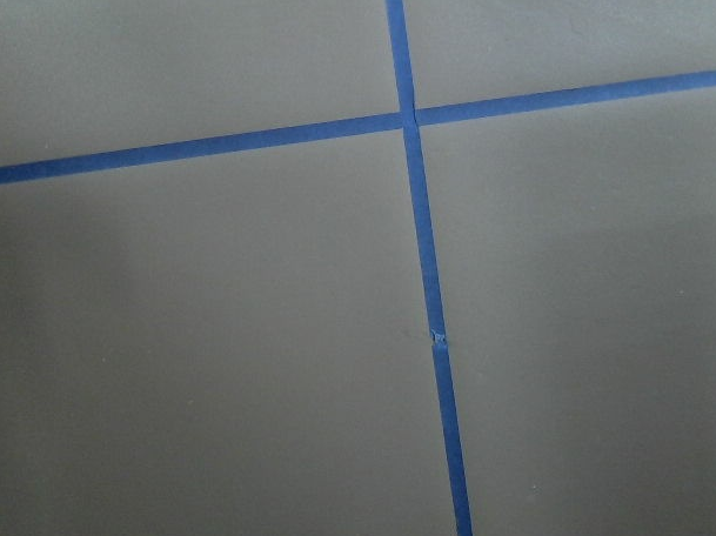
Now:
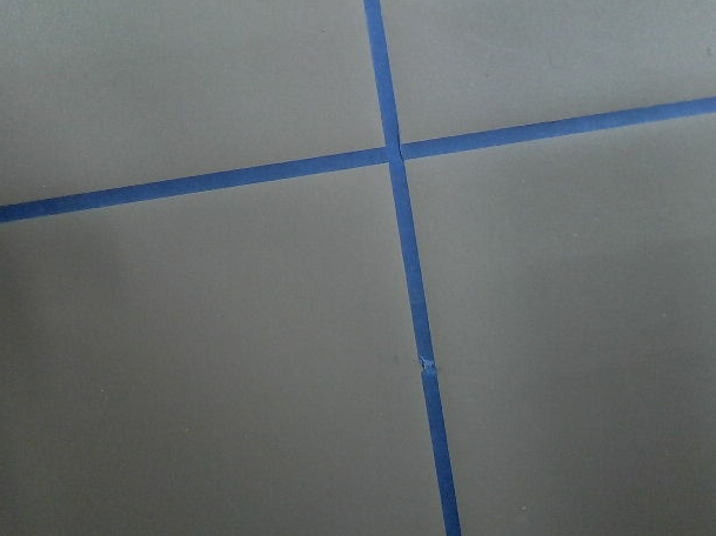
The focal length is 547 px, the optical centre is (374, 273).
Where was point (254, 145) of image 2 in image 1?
[264, 107]
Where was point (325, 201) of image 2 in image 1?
[336, 168]
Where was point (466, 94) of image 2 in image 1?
[484, 59]
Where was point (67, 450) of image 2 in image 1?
[67, 421]
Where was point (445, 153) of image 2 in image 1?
[461, 120]
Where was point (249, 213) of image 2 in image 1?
[258, 178]
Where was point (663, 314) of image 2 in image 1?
[681, 291]
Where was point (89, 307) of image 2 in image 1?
[91, 273]
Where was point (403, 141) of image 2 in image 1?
[419, 106]
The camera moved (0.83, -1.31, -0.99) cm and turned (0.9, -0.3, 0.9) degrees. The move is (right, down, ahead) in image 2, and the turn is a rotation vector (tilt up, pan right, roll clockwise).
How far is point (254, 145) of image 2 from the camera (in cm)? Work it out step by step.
Same point in image 1: (264, 107)
Lens distortion: small
Without the rotation = (264, 107) rotated by (-0.9, 0.3, -0.9) degrees = (265, 118)
Parallax in y = 118 - 145 = -27 px
Pixels from centre = 118 - 273 = -155 px
Depth = (focal length · move down - pixels from centre · move ahead) / parallax = (547 · (-1.31) - (-155) · (-0.99)) / (-27) = (-716.57 - 153.45) / (-27) = -870.02 / (-27) = 32.2 cm
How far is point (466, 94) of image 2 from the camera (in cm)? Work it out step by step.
Same point in image 1: (484, 59)
Lens distortion: small
Without the rotation = (484, 59) rotated by (-0.9, 0.3, -0.9) degrees = (483, 67)
Parallax in y = 67 - 94 = -27 px
Pixels from centre = 67 - 273 = -206 px
Depth = (focal length · move down - pixels from centre · move ahead) / parallax = (547 · (-1.31) - (-206) · (-0.99)) / (-27) = (-716.57 - 203.94) / (-27) = -920.51 / (-27) = 34.1 cm
